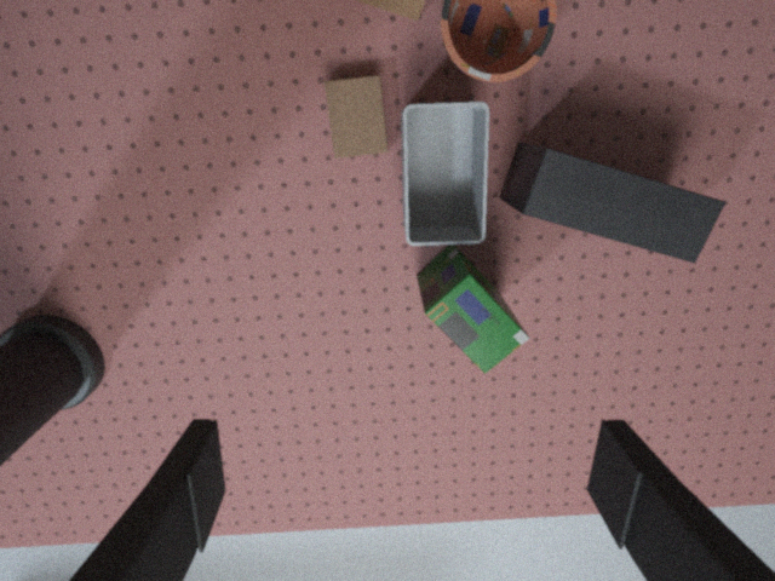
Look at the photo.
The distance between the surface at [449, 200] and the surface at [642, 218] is 14.5cm.
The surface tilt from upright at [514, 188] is 0°.
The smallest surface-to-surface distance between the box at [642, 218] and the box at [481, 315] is 5.3cm.
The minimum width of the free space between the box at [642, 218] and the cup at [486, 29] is 4.9cm.
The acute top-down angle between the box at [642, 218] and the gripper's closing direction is 15°.
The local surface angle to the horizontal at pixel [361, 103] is 0°.
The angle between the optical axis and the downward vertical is 19°.
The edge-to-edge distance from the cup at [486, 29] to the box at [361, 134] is 5.2cm.
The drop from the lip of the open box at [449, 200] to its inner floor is 5.3cm.
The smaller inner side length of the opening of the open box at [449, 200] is 5.5cm.
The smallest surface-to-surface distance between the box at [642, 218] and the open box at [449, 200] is 2.1cm.
